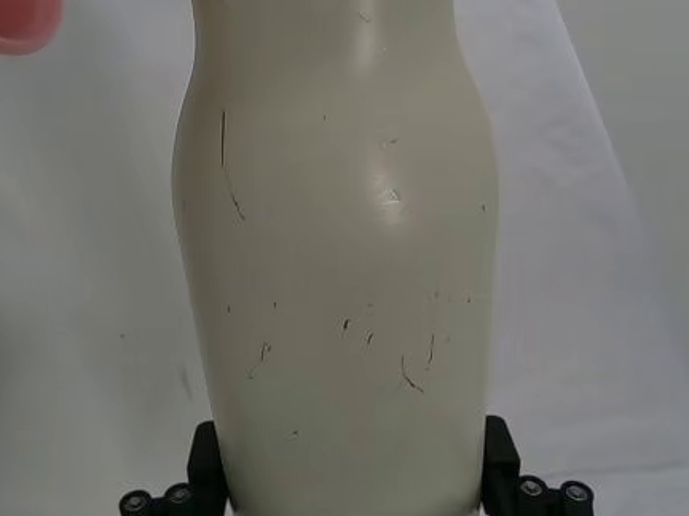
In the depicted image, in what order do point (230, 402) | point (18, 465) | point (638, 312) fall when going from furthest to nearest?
point (638, 312), point (18, 465), point (230, 402)

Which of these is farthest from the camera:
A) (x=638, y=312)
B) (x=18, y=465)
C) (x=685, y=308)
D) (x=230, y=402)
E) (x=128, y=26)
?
(x=685, y=308)

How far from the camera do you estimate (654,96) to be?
0.637 metres

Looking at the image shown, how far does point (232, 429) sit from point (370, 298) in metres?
0.051

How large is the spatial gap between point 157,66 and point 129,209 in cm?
13.5

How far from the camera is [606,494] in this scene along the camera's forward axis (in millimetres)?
494

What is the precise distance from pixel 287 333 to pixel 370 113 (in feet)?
0.145

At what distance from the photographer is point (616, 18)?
2.062 ft

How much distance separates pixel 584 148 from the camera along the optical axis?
54.4 cm

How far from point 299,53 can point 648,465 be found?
49.9 centimetres

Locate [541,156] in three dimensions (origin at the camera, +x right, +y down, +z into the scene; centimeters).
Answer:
(17.2, -8.9, 55.2)

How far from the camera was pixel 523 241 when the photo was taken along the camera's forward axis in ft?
1.784

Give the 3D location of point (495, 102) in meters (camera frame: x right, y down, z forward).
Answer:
(0.137, -0.142, 0.571)

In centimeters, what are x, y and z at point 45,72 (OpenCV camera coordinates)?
(-13.6, -8.4, 27.6)

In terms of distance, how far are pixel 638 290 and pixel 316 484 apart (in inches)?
17.65

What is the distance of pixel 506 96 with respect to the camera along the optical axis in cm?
57.0

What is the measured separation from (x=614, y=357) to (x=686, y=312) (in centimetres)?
18.8

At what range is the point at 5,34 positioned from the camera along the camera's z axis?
0.138 m

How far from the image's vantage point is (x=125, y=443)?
259mm

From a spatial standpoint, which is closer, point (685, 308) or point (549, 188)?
point (549, 188)

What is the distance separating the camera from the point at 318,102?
0.101 metres

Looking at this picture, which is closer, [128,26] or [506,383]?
[128,26]

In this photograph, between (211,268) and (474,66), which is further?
(474,66)
